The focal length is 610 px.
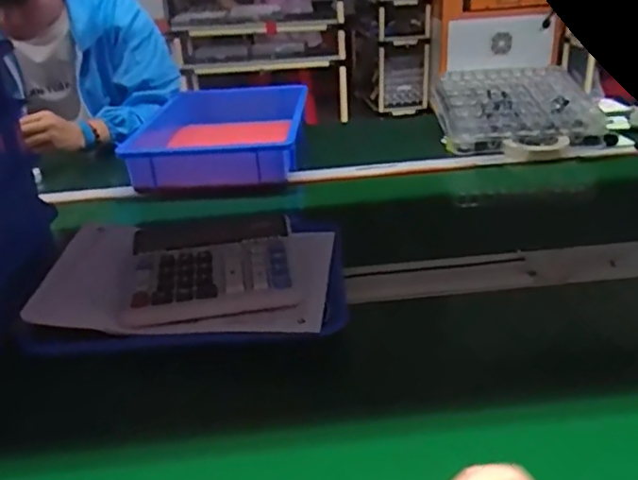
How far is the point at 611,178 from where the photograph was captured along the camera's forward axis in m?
1.030

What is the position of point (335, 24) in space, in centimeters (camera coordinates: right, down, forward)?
(6.9, -90.0, 255.8)

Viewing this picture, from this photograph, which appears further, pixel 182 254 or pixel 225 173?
pixel 225 173

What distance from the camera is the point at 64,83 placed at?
52.64 inches

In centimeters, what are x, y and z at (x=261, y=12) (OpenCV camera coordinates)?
(-23.9, -94.9, 256.2)

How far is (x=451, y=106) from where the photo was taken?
108.3cm

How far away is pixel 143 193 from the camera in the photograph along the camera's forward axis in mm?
1000

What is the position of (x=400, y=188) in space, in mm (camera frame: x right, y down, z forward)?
(137, -87, 1031)

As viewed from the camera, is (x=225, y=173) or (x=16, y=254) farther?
(x=225, y=173)

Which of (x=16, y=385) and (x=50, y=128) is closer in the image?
(x=16, y=385)

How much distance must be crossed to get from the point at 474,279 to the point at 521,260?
2.60 inches

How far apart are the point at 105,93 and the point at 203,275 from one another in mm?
809

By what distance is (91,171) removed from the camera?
123.1 cm

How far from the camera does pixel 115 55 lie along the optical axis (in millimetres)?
1292

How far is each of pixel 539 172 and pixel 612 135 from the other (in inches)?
5.03

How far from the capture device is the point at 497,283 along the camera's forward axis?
0.701m

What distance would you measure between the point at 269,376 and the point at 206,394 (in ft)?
0.252

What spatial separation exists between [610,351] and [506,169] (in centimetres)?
54.9

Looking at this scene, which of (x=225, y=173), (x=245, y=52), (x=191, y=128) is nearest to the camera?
(x=225, y=173)

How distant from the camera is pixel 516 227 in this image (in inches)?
43.19

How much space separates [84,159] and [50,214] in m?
0.442

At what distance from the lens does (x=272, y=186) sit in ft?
3.243

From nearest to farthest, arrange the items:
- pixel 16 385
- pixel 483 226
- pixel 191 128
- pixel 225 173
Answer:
pixel 16 385
pixel 225 173
pixel 483 226
pixel 191 128
